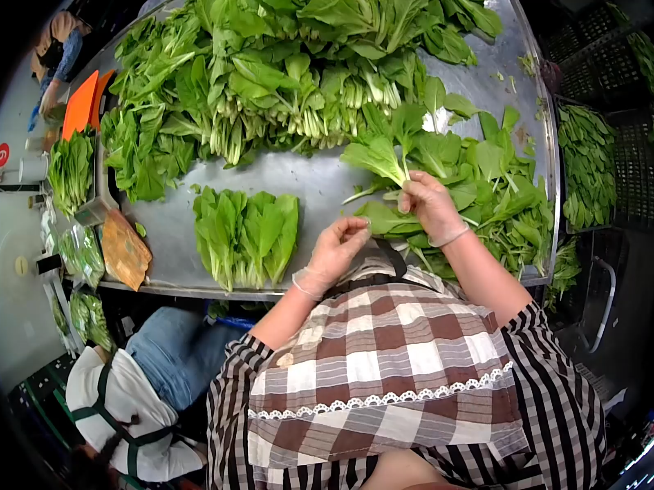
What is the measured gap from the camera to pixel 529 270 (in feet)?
1.531

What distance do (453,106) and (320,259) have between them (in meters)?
0.426

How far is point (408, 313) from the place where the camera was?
24.4cm

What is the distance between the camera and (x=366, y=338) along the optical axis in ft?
0.761

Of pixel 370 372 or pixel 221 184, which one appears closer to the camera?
pixel 370 372

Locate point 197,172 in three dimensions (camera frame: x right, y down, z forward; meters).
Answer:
(-0.332, -0.183, 0.557)

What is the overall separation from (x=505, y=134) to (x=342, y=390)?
56.4cm

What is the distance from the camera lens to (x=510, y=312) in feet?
0.963

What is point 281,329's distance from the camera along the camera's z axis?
14.09 inches

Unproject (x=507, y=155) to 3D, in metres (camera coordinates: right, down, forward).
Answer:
(0.378, -0.196, 0.406)

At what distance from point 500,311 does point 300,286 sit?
31.7 cm

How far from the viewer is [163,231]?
1.976 feet

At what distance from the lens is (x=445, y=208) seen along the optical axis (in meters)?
0.361

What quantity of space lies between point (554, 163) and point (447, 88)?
0.324m

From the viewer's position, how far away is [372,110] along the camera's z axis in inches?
15.72

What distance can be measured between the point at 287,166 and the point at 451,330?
0.456m

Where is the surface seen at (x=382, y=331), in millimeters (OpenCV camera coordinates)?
(54, 87, 236)

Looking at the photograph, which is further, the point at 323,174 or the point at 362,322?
the point at 323,174

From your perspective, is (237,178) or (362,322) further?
(237,178)

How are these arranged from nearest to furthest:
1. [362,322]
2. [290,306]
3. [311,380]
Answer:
[311,380]
[362,322]
[290,306]

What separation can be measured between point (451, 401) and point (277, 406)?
152 millimetres

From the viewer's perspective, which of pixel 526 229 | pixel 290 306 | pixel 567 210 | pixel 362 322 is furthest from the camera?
pixel 567 210

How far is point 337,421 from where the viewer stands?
0.166 m
